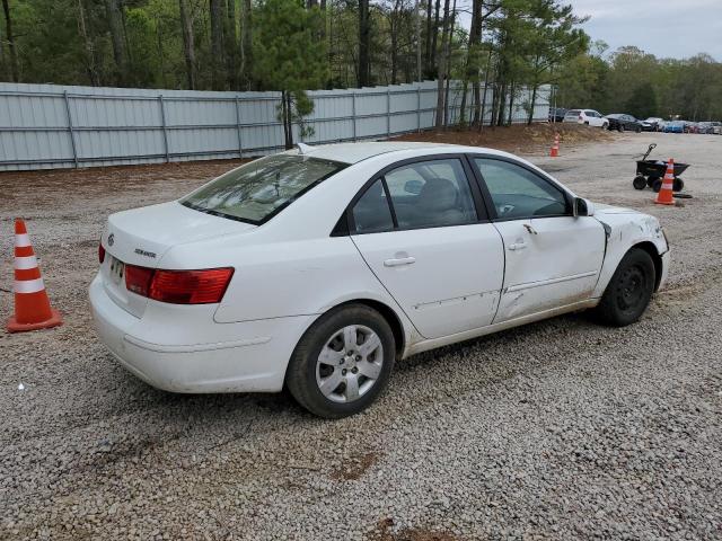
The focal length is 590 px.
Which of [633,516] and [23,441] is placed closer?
[633,516]

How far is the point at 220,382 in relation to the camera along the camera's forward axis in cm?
307

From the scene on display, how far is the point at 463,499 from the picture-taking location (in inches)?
110

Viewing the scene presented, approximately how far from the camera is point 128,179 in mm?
15656

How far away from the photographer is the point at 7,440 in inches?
128

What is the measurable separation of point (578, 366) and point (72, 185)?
536 inches

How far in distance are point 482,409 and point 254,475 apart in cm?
145

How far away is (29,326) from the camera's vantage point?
15.8ft

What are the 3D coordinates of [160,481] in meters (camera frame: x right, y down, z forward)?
(-0.99, 1.04, 2.91)

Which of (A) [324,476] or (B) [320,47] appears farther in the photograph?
(B) [320,47]

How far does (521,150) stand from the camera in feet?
87.9

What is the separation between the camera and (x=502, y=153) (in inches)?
171

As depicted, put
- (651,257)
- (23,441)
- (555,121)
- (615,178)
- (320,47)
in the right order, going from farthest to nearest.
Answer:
(555,121)
(320,47)
(615,178)
(651,257)
(23,441)

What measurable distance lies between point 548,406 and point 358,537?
5.45 feet

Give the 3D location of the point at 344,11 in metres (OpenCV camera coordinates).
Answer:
(-1.15, -18.13, 41.25)

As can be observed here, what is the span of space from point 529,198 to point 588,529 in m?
2.41

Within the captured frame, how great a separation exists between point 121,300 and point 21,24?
36.8 m

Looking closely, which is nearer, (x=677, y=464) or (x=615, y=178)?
(x=677, y=464)

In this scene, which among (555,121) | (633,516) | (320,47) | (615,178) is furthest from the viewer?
(555,121)

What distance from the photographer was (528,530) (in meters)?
2.61

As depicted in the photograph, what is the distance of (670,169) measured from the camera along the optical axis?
1188 cm

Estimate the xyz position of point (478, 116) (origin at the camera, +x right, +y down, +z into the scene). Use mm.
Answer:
(6455, -8432, 32250)

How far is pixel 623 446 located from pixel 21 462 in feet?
10.5
